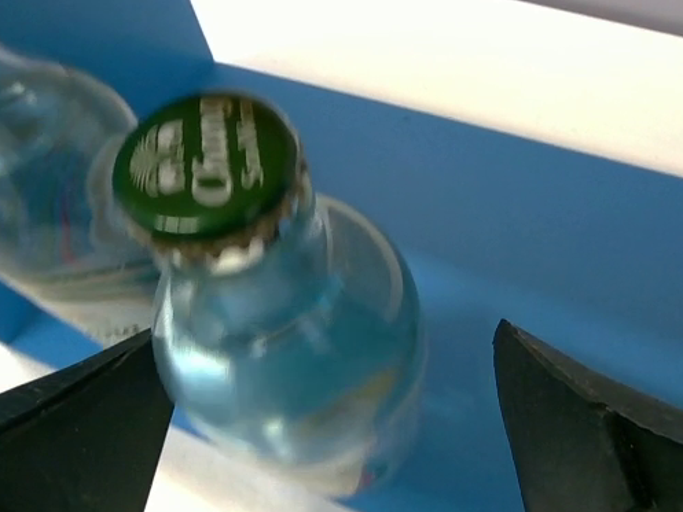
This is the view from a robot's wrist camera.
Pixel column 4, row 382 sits 25.6 centimeters from the camera.
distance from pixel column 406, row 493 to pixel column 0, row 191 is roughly 16.9 centimeters
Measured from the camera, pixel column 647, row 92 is 29.3 centimeters away.
